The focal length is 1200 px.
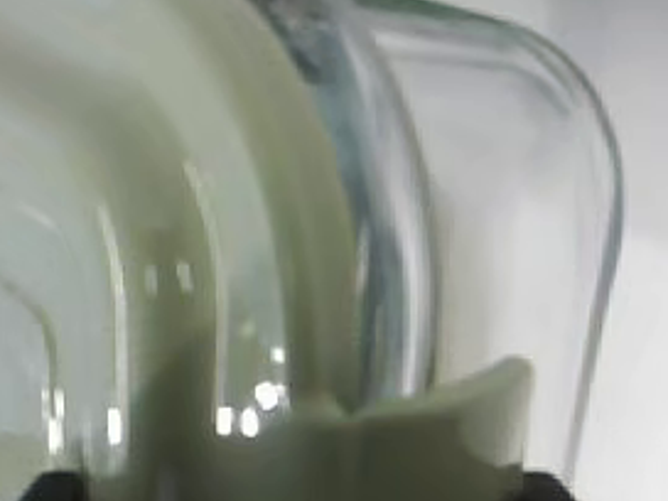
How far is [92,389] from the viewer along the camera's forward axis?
0.100 m

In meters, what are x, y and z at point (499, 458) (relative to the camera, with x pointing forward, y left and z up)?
(0.099, -0.014, -0.017)

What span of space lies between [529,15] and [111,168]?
0.194m

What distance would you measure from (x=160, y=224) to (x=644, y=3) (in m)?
0.181

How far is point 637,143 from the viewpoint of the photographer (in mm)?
252

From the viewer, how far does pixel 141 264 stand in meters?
0.092

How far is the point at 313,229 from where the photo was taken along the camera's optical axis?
88mm

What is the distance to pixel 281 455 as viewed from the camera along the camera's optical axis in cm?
9.0

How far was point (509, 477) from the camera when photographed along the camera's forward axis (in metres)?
0.102

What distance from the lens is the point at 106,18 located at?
0.326ft

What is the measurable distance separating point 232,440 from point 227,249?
0.015 meters

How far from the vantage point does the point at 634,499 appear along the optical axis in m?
0.256

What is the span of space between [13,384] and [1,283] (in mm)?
10

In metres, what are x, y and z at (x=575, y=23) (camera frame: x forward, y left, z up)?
(0.262, -0.052, 0.048)
